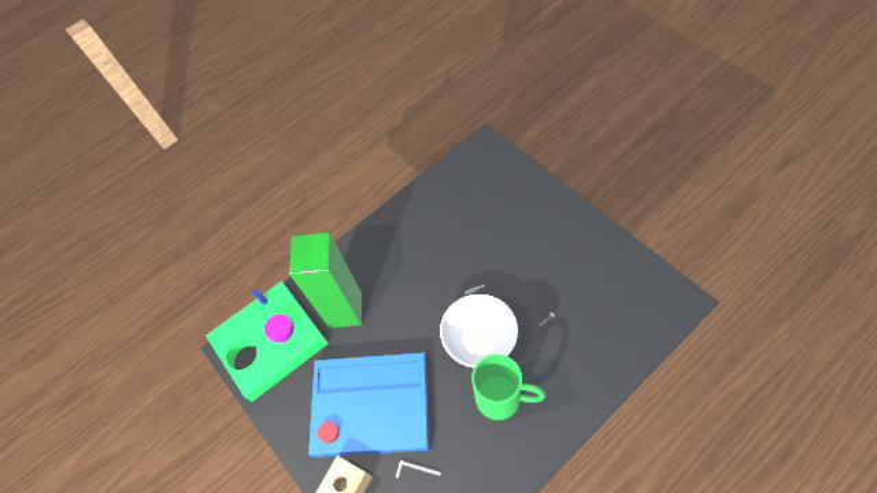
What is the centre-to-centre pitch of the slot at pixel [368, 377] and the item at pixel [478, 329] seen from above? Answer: 0.195 m.
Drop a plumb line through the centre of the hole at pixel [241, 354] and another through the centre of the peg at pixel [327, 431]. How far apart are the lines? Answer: 0.207 m.
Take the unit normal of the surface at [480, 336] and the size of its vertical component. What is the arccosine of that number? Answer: 0°.
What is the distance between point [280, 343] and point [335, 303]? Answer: 0.136 m.
